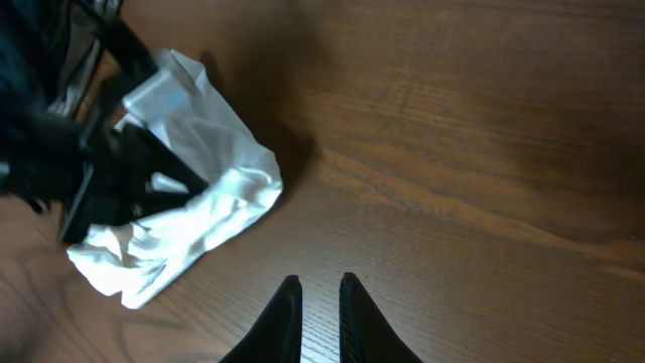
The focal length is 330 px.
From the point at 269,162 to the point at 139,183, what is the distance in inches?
4.52

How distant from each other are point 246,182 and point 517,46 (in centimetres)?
26.0

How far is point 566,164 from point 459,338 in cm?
15.6

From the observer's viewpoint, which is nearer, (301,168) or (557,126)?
(557,126)

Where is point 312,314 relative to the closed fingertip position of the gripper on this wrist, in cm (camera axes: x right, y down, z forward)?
(-0.6, 8.5, 19.6)

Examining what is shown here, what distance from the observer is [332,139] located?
31.8 cm

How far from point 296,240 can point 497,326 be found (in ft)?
0.579

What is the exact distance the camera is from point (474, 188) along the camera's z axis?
266 mm

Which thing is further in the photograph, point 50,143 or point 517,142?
point 517,142

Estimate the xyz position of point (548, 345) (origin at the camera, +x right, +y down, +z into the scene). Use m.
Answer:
(0.162, 0.117, 0.229)

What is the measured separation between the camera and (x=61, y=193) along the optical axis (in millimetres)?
196

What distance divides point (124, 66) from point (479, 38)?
28.4cm

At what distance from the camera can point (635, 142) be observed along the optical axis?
0.771 ft

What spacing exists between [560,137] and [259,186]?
0.249 meters

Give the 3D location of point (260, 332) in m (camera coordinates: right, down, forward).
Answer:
(-0.011, 0.029, 0.062)

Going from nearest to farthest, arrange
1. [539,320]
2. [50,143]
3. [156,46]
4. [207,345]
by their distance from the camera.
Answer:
[50,143]
[539,320]
[207,345]
[156,46]

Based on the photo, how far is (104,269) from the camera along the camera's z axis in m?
0.327

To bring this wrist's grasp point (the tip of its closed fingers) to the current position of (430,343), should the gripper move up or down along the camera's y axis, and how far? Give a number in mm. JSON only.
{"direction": "down", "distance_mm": 93}

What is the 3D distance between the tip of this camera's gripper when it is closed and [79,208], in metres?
0.171

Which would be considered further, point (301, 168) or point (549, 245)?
point (301, 168)

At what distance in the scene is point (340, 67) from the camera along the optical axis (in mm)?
331

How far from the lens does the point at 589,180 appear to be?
240 mm

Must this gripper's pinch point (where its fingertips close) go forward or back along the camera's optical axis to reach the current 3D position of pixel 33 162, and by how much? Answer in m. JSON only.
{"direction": "forward", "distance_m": 0.094}

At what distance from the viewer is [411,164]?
0.942 feet

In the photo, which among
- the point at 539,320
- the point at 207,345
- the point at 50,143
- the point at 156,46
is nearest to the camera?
the point at 50,143

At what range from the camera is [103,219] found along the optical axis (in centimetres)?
20.9

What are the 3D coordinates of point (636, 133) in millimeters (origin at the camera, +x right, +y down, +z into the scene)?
(230, -34, 236)
